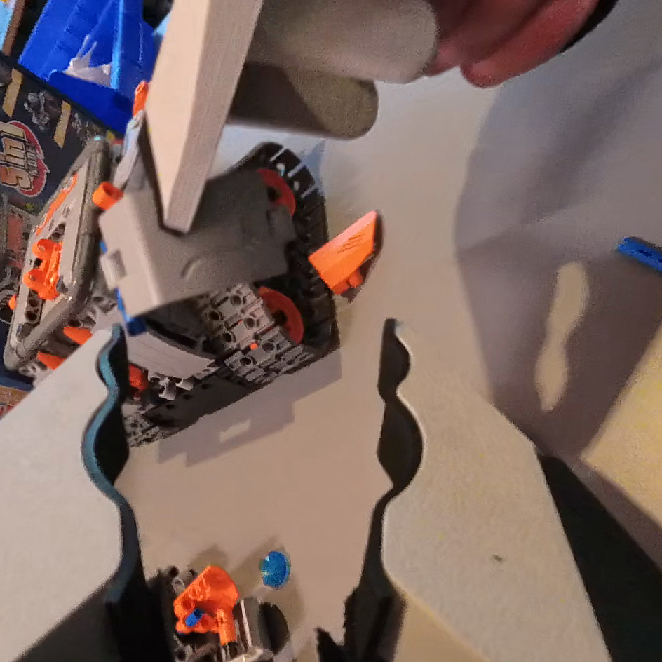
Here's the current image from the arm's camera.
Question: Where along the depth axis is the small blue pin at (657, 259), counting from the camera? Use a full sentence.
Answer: From the viewpoint of this photo, the small blue pin at (657, 259) is 18.8 centimeters away.

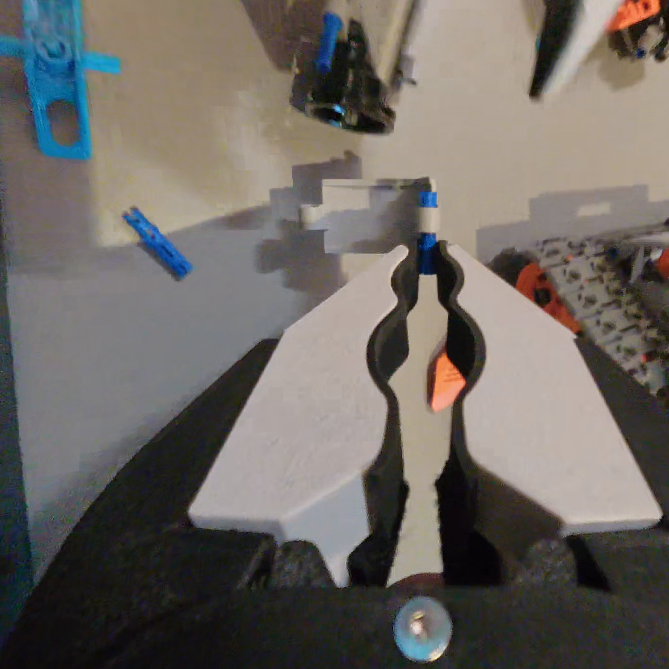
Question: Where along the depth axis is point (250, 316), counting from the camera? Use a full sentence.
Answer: From the viewpoint of this photo, point (250, 316) is 18.4 centimeters away.

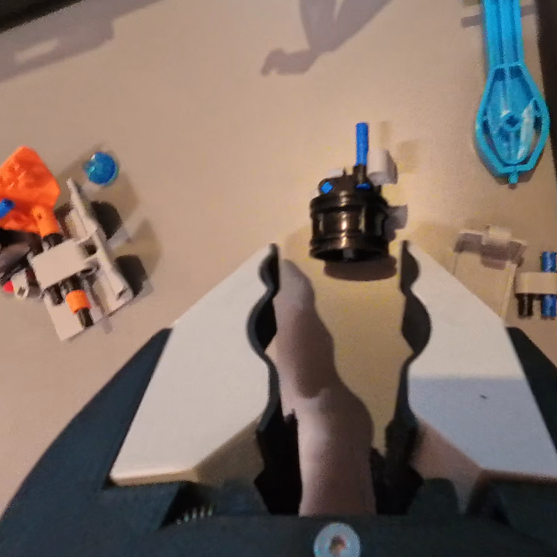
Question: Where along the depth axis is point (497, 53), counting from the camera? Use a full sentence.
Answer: From the viewpoint of this photo, point (497, 53) is 13.6 centimeters away.

